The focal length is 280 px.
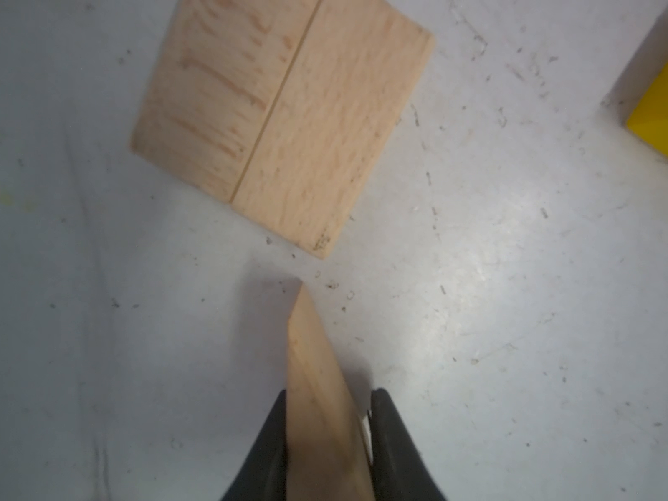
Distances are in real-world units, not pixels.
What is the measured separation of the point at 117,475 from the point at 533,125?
188mm

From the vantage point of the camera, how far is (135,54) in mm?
83

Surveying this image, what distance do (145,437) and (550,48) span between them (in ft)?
0.597

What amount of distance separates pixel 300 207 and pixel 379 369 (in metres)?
0.060

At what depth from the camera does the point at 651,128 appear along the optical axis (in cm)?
7.7

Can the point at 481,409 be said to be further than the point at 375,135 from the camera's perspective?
Yes

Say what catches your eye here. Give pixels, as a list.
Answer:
- tan wedge (313, 347)

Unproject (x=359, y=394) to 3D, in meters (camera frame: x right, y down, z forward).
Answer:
(0.009, 0.048, 0.100)

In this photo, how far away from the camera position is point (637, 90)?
8.1 cm

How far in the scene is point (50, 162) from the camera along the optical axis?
0.291 ft

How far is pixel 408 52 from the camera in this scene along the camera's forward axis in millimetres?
68

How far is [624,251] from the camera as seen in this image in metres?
0.089

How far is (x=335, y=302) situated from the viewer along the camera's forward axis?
95 millimetres

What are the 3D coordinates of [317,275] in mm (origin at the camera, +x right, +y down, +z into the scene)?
(-6, 8, 94)

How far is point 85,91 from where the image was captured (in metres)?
0.085

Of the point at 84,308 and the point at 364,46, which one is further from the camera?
the point at 84,308

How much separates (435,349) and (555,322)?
41 millimetres
